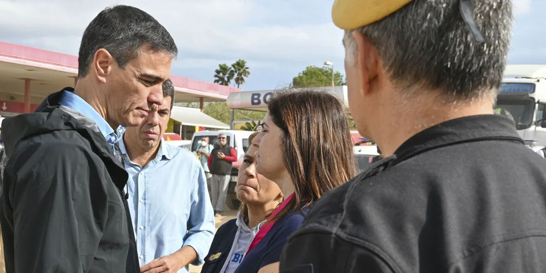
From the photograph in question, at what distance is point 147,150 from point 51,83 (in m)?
27.4

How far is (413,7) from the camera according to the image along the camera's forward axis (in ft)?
3.11

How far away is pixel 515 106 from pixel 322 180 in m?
10.5

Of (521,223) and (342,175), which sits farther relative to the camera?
(342,175)

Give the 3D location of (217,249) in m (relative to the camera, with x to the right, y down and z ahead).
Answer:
(-0.31, 0.63, 2.63)

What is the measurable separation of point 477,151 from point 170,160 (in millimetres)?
2782

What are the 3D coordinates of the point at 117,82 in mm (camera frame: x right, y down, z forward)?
(-710, -245, 2154)

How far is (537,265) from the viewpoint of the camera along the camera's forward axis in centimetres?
83

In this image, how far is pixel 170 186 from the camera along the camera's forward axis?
3275 mm

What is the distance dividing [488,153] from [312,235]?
1.23 feet

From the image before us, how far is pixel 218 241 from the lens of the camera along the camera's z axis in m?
2.70

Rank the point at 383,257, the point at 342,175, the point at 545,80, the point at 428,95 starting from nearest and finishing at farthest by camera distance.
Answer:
1. the point at 383,257
2. the point at 428,95
3. the point at 342,175
4. the point at 545,80

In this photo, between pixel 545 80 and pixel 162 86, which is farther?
pixel 545 80

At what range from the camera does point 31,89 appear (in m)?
30.8

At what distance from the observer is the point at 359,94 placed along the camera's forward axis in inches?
41.8

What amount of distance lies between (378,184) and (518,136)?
1.14ft

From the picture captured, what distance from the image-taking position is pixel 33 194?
1.60 m

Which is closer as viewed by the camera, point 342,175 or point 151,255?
point 342,175

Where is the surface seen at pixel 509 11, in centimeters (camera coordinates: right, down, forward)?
(51, -27, 101)

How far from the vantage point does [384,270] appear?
0.78 metres

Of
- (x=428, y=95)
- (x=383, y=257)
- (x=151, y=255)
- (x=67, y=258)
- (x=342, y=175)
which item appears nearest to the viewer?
(x=383, y=257)

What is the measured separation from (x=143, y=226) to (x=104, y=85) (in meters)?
1.30

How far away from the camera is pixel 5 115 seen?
2339 cm
